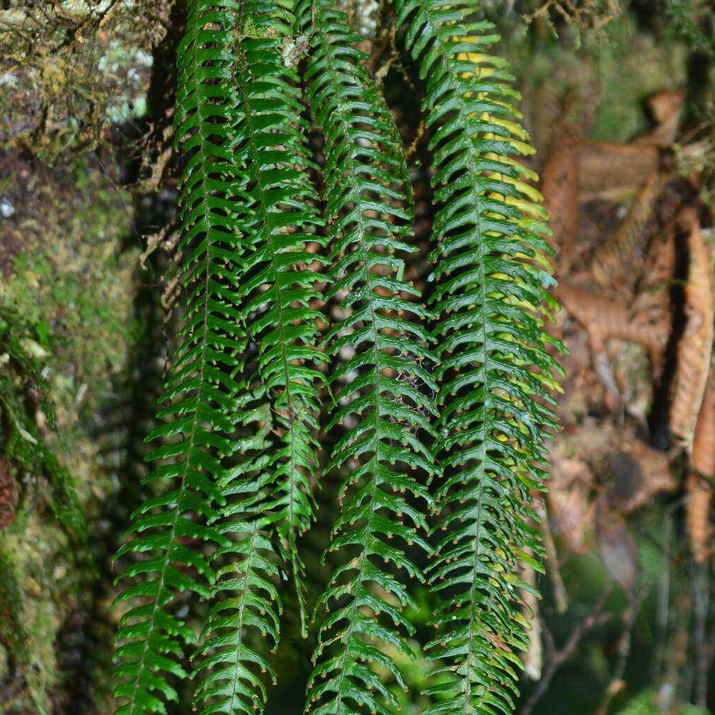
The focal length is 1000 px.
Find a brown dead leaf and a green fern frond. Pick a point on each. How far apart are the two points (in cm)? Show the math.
Brown dead leaf: at (703, 468), depth ≈ 39.1 cm
Green fern frond: at (184, 410), depth ≈ 25.4 cm
Offset in the image plane ≈ 18.2 cm
Depth offset = 39.1 − 25.4 = 13.7 cm
Straight-line distance = √(offset in the image plane² + depth offset²) = √(18.2² + 13.7²) = 22.8 cm
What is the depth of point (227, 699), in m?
0.250
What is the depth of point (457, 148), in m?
0.264
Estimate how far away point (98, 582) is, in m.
0.332
